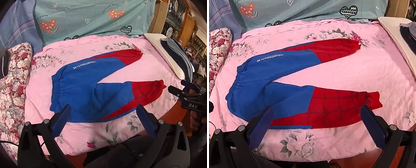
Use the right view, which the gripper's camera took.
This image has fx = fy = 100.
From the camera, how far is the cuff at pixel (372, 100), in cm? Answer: 27.6cm
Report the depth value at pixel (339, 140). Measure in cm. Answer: 24.7cm
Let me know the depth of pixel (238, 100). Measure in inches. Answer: 13.3in
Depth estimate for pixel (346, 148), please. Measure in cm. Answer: 22.9cm
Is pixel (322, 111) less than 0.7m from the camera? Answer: yes
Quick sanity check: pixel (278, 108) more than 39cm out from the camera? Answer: no
